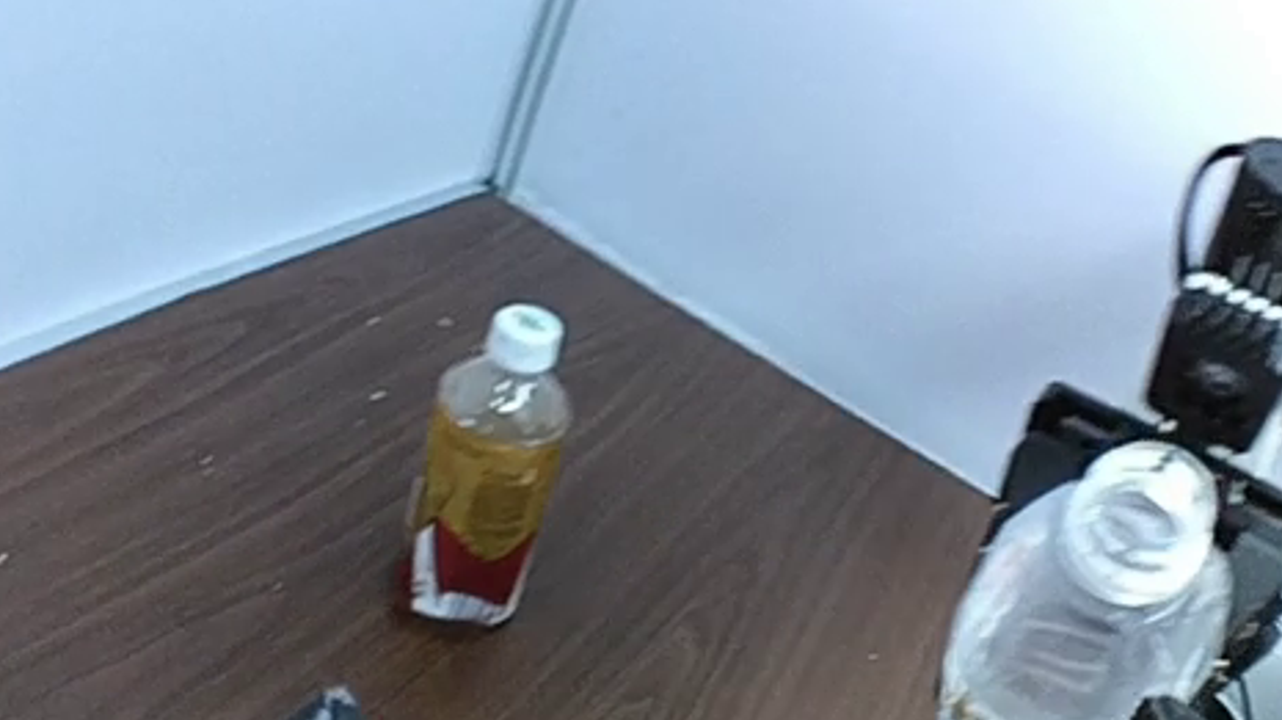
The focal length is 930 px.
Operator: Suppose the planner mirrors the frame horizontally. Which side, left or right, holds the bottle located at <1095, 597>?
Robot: Left
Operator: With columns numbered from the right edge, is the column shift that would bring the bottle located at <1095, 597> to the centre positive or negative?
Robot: Positive
